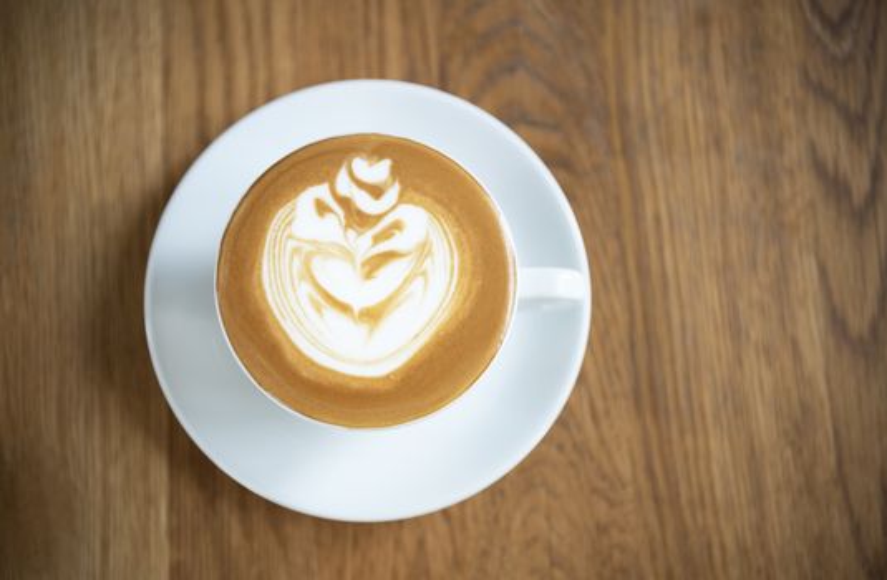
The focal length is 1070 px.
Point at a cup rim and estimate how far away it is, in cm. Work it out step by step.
Pixel: (411, 420)
Endpoints: (222, 327), (514, 257)
Span in the image = √((514 - 222)² + (327 - 257)²) = 300 px
Actual span ≈ 9.6 cm
Distance from the camera = focal length × actual span / span in the image = 1070 × 9.6 / 300 = 34.2 cm
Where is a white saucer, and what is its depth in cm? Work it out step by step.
Pixel: (357, 453)
Endpoints: (324, 85), (393, 519)
Span in the image = √((393 - 324)² + (519 - 85)²) = 439 px
Actual span ≈ 15.2 cm
Distance from the camera = focal length × actual span / span in the image = 1070 × 15.2 / 439 = 37.0 cm
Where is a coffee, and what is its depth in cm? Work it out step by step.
Pixel: (365, 280)
Endpoints: (219, 307), (511, 254)
Span in the image = √((511 - 219)² + (307 - 254)²) = 297 px
Actual span ≈ 9.3 cm
Distance from the camera = focal length × actual span / span in the image = 1070 × 9.3 / 297 = 33.5 cm
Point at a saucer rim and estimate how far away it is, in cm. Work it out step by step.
Pixel: (572, 358)
Endpoints: (145, 309), (592, 299)
Span in the image = √((592 - 145)² + (309 - 299)²) = 447 px
Actual span ≈ 15.2 cm
Distance from the camera = focal length × actual span / span in the image = 1070 × 15.2 / 447 = 36.4 cm
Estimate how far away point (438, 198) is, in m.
0.34
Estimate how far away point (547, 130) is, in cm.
40.9
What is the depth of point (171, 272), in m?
0.36
